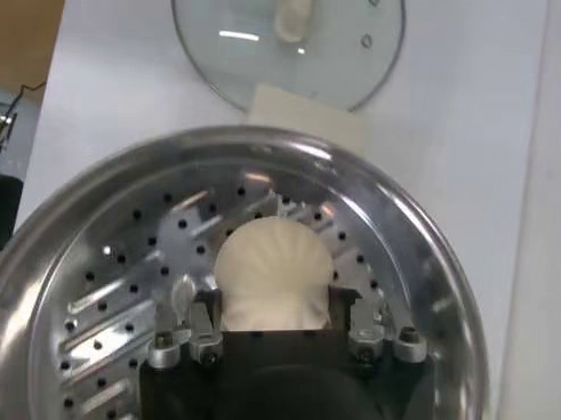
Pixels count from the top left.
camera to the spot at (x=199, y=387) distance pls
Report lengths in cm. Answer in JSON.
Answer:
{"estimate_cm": 13}
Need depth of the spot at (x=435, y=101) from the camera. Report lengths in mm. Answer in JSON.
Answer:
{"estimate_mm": 487}
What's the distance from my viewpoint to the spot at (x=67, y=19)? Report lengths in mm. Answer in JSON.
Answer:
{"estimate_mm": 411}
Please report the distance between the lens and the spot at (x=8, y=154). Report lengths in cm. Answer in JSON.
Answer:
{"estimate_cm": 86}
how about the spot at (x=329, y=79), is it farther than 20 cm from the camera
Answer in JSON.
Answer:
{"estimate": true}
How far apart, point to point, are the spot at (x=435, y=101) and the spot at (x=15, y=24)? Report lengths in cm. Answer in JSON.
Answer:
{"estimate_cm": 122}
